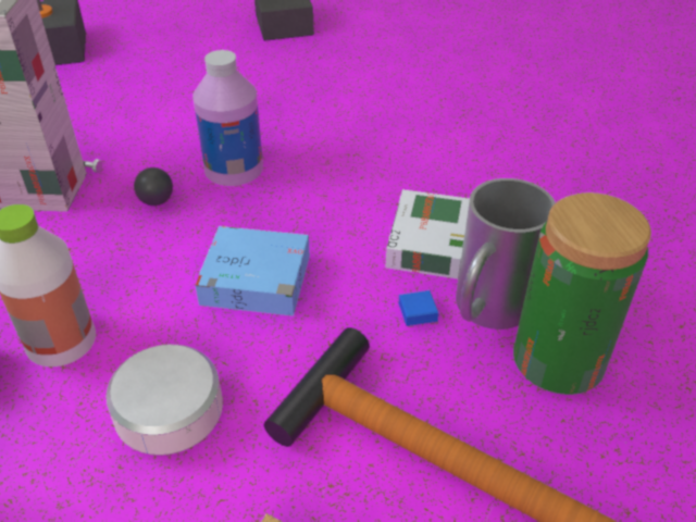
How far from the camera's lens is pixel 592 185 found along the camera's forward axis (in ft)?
2.649

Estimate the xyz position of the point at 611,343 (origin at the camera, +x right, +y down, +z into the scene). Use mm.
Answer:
(195, 61, 573)

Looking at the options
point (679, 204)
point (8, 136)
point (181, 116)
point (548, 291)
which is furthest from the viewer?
point (181, 116)

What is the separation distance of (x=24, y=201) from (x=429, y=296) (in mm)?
424

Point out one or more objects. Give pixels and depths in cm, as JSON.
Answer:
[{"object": "box", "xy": [253, 271], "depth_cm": 67.2}, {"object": "can", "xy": [164, 399], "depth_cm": 56.1}, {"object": "ball", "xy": [153, 186], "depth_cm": 75.4}]

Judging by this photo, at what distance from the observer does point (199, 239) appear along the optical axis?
2.441 feet

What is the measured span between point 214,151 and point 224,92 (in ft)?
0.217

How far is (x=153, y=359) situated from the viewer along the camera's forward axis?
58.9 cm

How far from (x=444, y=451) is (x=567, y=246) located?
6.60 inches

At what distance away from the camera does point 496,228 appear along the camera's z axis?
588 millimetres

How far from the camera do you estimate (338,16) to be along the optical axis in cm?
109.5

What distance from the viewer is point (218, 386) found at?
0.575 metres

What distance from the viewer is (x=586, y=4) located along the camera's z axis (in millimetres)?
1118

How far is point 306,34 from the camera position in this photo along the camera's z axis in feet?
3.437

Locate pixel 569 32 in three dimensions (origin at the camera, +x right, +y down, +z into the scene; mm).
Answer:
(303, -314, 1057)

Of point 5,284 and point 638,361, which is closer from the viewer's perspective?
point 5,284

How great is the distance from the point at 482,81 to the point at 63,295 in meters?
0.597
